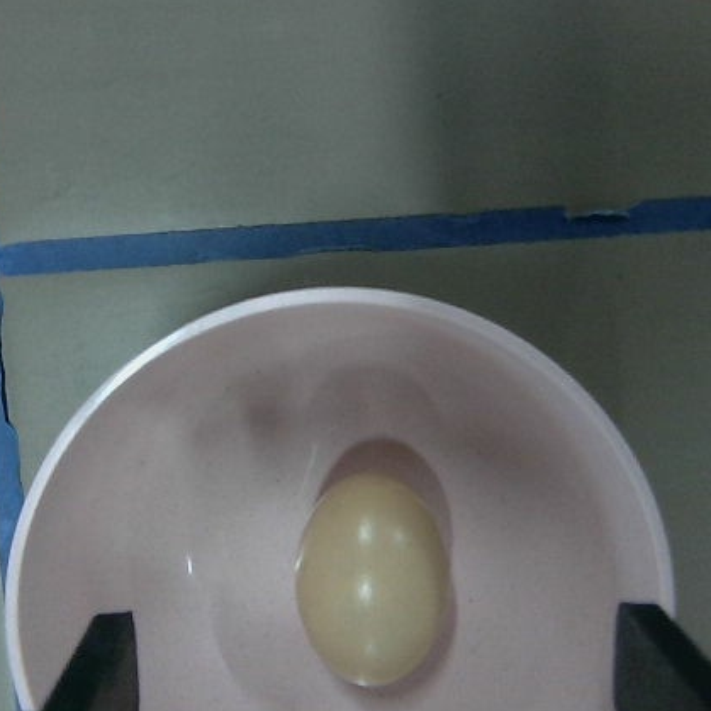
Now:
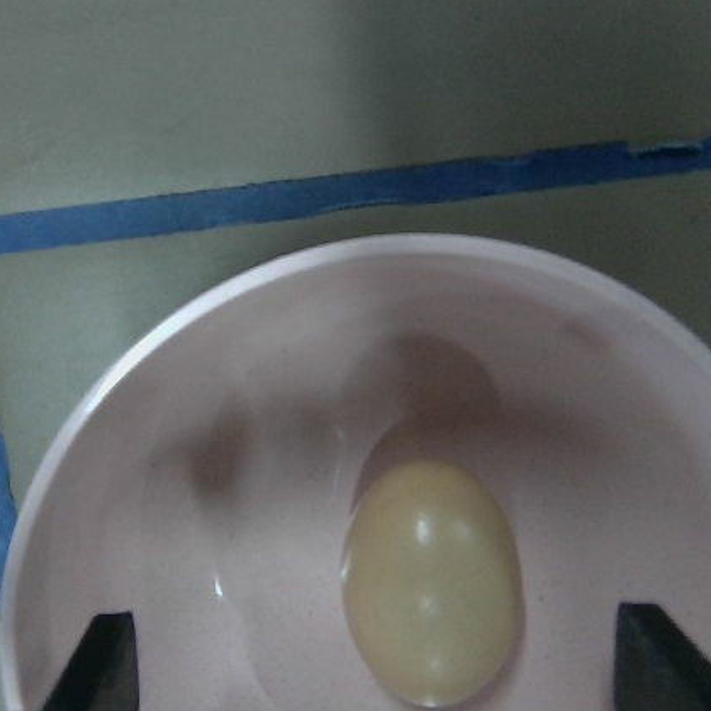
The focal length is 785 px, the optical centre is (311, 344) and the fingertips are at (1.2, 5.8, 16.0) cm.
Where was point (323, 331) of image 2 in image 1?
[292, 359]
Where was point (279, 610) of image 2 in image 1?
[243, 595]
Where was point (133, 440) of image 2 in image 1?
[125, 441]
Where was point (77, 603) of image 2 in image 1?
[69, 577]
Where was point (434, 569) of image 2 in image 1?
[372, 568]
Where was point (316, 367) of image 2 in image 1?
[286, 388]
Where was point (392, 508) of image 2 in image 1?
[340, 513]
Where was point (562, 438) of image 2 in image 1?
[494, 461]
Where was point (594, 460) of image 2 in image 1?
[520, 481]
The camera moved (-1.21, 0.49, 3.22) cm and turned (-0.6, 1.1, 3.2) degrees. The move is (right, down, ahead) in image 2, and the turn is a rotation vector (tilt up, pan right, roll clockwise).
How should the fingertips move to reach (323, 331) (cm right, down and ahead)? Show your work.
Match in image 1: (292, 359)
Lens distortion: small
Without the rotation = (292, 359) rotated by (0.6, -1.1, -3.2) degrees = (278, 352)
Parallax in x = 278 - 323 = -45 px
Pixels from centre = 278 - 311 = -33 px
Depth = (focal length * move right - pixels from centre * move ahead) / parallax = (785 * (-1.21) - (-33) * 3.22) / (-45) = (-949.85 - (-106.26)) / (-45) = -843.59 / (-45) = 18.7 cm
Right of the camera = (x - centre x) * depth / focal length = (323 - 311) * 18.7 / 785 = 0.3 cm
Down from the camera = (y - centre y) * depth / focal length = (331 - 344) * 18.7 / 785 = -0.3 cm
From the fingertips = (right, down, depth) - fingertips = (0.3, -0.3, 18.7) - (1.2, 5.8, 16.0) = (-0.9, -6.1, 2.7) cm
Between the fingers? no
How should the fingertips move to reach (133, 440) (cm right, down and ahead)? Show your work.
Match in image 1: (125, 441)
Lens distortion: small
Without the rotation = (125, 441) rotated by (0.6, -1.1, -3.2) degrees = (115, 444)
Parallax in x = 115 - 133 = -18 px
Pixels from centre = 115 - 311 = -196 px
Depth = (focal length * move right - pixels from centre * move ahead) / parallax = (785 * (-1.21) - (-196) * 3.22) / (-18) = (-949.85 - (-631.12)) / (-18) = -318.73 / (-18) = 17.7 cm
Right of the camera = (x - centre x) * depth / focal length = (133 - 311) * 17.7 / 785 = -4.0 cm
Down from the camera = (y - centre y) * depth / focal length = (440 - 344) * 17.7 / 785 = 2.2 cm
From the fingertips = (right, down, depth) - fingertips = (-4.0, 2.2, 17.7) - (1.2, 5.8, 16.0) = (-5.2, -3.6, 1.7) cm
Between the fingers? no
